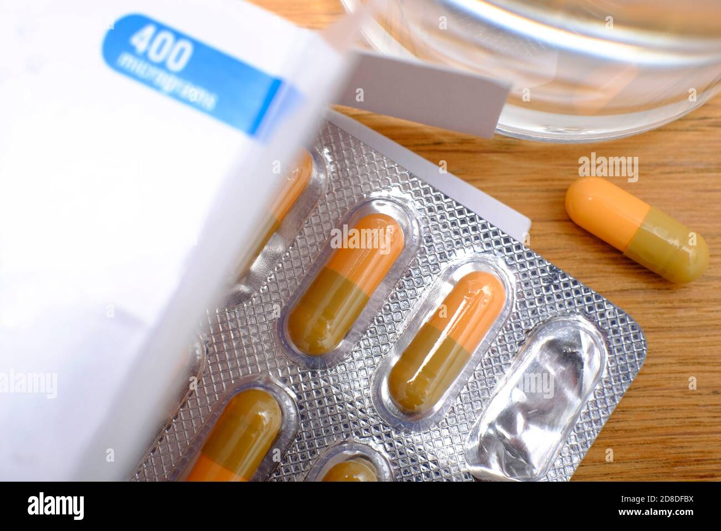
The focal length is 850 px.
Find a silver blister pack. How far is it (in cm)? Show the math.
Position in the image: (407, 291)
Endpoints: (202, 331), (641, 363)
Size in the image = sqrt((641 - 202)^2 + (363 - 331)^2) = 440 px
True size ≈ 4.8 cm
Depth = focal length * true size / size in the image = 850 * 4.8 / 440 = 9.3 cm
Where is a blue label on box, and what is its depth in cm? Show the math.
Position in the image: (197, 75)
Endpoints: (105, 35), (285, 112)
Size in the image = sqrt((285 - 105)^2 + (112 - 35)^2) = 196 px
True size ≈ 1.6 cm
Depth = focal length * true size / size in the image = 850 * 1.6 / 196 = 6.9 cm
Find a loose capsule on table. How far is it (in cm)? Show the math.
Position in the image: (636, 229)
Endpoints: (569, 189), (704, 269)
Size in the image = sqrt((704 - 569)^2 + (269 - 189)^2) = 157 px
True size ≈ 1.8 cm
Depth = focal length * true size / size in the image = 850 * 1.8 / 157 = 9.7 cm
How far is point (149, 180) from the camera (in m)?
0.069
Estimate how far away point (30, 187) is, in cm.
6.9
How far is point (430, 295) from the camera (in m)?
0.094
